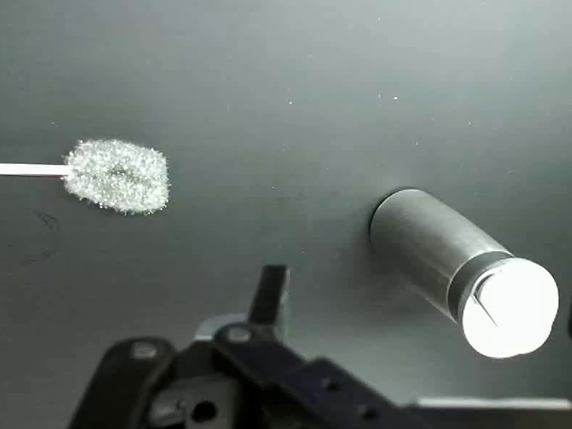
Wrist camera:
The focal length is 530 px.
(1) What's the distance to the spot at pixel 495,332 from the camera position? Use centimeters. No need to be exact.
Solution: ~42 cm
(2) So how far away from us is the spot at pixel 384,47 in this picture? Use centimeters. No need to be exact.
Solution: ~57 cm
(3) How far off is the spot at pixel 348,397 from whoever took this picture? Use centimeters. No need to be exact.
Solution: ~9 cm
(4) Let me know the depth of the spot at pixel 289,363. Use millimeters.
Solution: ~100 mm
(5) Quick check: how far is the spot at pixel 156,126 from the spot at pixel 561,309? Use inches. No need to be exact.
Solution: ~24 in
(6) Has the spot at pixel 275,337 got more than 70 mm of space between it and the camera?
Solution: Yes
